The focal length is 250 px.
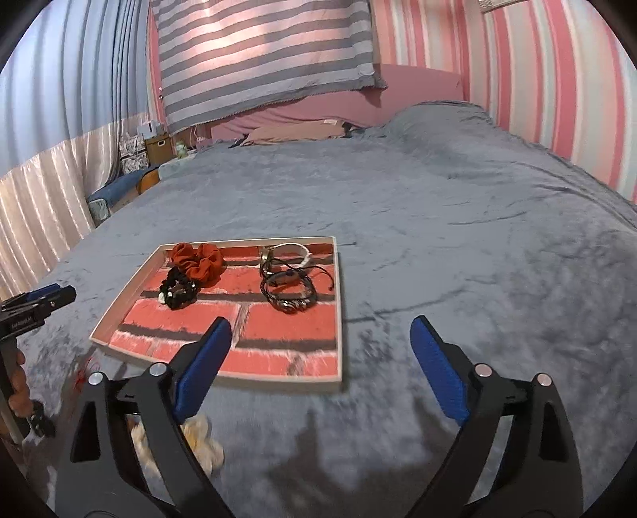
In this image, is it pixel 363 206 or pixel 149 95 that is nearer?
pixel 363 206

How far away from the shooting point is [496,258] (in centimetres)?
32.3

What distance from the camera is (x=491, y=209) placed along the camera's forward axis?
0.422 metres

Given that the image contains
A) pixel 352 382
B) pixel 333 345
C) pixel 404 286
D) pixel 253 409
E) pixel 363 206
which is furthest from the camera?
pixel 363 206

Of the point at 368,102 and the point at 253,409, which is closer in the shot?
the point at 253,409

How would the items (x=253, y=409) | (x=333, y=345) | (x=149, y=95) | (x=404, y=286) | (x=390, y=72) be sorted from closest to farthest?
(x=253, y=409)
(x=333, y=345)
(x=404, y=286)
(x=390, y=72)
(x=149, y=95)

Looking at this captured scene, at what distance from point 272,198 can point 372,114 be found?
1354 millimetres

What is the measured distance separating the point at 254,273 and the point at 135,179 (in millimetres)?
1897

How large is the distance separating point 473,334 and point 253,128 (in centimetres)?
188.4

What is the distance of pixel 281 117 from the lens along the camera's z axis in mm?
1600

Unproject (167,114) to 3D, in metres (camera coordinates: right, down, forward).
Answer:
(-1.291, -1.184, 1.566)

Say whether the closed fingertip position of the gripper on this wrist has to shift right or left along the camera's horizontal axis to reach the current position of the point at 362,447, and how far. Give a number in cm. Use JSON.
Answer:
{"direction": "right", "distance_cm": 3.7}

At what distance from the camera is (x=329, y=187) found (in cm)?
65.8

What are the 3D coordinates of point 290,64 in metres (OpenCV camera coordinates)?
(-0.195, -1.338, 1.364)

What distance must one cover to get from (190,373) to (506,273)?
0.396 m

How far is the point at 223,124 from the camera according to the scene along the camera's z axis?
5.393ft

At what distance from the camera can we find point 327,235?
45.1cm

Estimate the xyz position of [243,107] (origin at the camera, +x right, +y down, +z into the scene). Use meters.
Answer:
(-0.559, -1.090, 1.547)

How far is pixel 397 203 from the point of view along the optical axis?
0.547 m

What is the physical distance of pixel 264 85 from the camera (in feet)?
4.768

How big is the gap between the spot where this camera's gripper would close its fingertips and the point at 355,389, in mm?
130

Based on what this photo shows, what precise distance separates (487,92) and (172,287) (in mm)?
1915

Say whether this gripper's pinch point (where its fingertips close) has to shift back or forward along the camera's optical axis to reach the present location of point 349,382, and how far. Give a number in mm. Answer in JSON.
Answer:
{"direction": "forward", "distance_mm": 89}

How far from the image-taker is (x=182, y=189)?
2.638 ft

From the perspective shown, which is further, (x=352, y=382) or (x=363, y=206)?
(x=363, y=206)

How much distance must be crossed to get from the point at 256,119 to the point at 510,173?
1.705 metres

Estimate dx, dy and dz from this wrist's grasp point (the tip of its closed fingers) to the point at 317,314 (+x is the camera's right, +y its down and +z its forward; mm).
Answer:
(-2, 38, 166)
